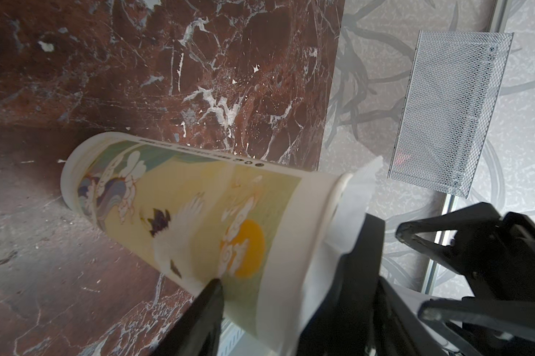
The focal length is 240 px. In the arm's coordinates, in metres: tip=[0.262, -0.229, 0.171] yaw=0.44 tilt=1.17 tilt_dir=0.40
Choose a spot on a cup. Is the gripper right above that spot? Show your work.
Cup: pixel (178, 213)
Where the gripper would land: (121, 217)
Error right in the picture ≈ 0.002 m
Error up in the picture ≈ 0.016 m
Picture right, in the arm's axes = (cos(yaw), sin(yaw)) = (cos(0.44), sin(0.44)) = (0.905, 0.426)
Picture up, in the arm's axes = (-sin(yaw), cos(yaw)) = (-0.426, 0.905)
Move = error right · picture right + error up · picture up = 0.002 · (0.905, 0.426) + 0.016 · (-0.426, 0.905) = (-0.005, 0.015) m
Target = tip + move = (0.262, -0.229) + (-0.005, 0.015) = (0.257, -0.214) m
Distance to move = √((-0.005)² + 0.015²) = 0.016 m
Lined up (within 0.02 m)? 0.016 < 0.02, so yes
